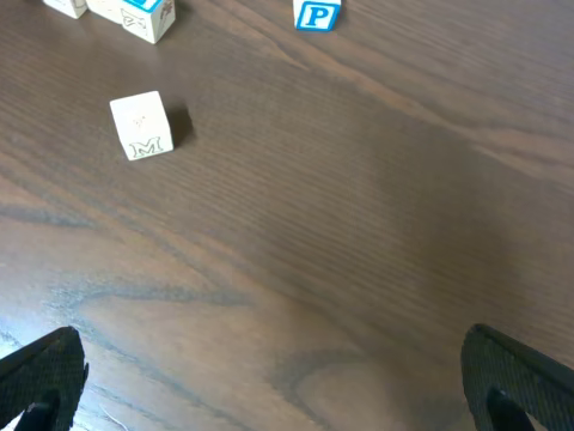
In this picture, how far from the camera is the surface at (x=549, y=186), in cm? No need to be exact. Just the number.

31

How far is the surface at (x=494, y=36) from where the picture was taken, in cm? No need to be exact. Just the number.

35

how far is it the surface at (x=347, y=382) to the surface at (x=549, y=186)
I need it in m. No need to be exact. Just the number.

0.22

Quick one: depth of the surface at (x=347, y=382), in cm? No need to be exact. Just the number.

24

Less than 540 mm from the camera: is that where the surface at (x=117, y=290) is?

Yes.

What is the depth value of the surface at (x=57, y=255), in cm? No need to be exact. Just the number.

23

